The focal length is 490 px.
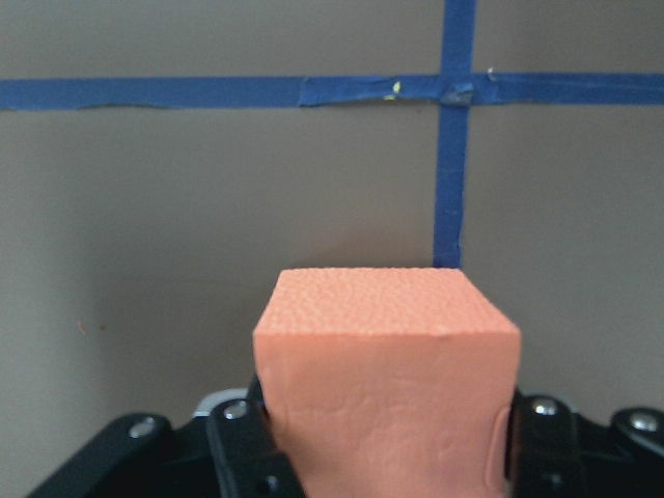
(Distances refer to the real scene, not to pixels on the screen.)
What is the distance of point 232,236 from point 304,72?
5.9 centimetres

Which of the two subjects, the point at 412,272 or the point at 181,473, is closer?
the point at 181,473

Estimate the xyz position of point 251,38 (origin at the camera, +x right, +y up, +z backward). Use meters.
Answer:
(-0.028, 0.066, -0.154)

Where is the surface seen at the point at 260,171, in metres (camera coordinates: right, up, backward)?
(-0.026, 0.025, -0.162)

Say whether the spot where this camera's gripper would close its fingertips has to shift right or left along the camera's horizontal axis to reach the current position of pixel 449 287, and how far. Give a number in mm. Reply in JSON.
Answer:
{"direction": "right", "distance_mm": 21}

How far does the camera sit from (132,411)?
0.177 metres

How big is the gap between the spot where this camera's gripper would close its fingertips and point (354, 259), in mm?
36

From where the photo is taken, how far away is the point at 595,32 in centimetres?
15.3

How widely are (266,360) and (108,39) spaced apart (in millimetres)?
117

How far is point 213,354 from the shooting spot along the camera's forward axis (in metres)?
0.173

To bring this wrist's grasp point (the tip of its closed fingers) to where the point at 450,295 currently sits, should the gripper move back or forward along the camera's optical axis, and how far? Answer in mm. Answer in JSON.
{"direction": "back", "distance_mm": 21}

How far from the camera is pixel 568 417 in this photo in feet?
0.338

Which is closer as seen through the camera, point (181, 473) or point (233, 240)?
point (181, 473)

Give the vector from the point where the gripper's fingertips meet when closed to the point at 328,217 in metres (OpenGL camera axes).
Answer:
(-0.016, 0.049, -0.005)

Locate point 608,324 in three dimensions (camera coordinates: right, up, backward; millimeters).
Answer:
(94, -27, -170)

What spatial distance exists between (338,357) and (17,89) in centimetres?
13.9

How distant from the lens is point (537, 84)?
156mm

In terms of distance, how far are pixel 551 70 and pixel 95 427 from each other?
202 mm

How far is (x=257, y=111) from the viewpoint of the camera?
158 mm

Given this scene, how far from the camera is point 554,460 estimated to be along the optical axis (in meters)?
0.085

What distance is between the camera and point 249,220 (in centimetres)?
16.4

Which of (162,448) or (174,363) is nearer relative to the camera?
(162,448)

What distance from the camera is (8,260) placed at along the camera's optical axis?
168 millimetres

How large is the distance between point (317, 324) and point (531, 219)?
8.9 cm

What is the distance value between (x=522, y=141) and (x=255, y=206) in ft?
0.298
